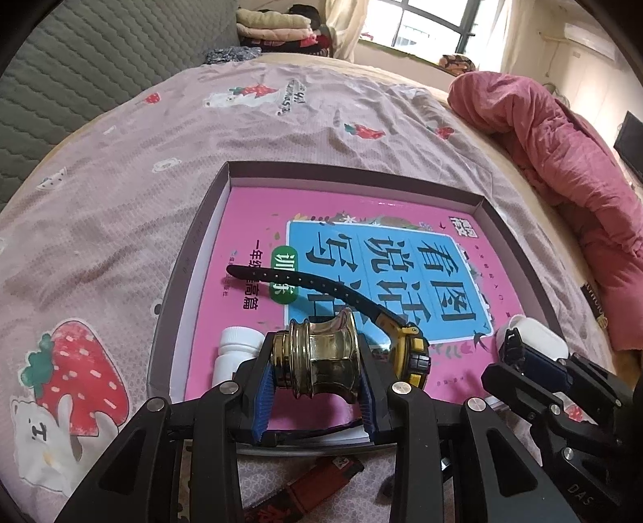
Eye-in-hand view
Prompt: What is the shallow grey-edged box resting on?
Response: A bed with a patterned sheet

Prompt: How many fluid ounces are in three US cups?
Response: There are 24 US fluid ounces in three US cups.

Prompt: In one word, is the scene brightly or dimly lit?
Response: Brightly

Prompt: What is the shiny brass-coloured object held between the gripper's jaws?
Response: A door knob

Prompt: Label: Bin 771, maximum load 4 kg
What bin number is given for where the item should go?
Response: The item should go in bin 771.

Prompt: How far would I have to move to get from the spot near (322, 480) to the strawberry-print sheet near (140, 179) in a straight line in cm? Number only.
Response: 32.1

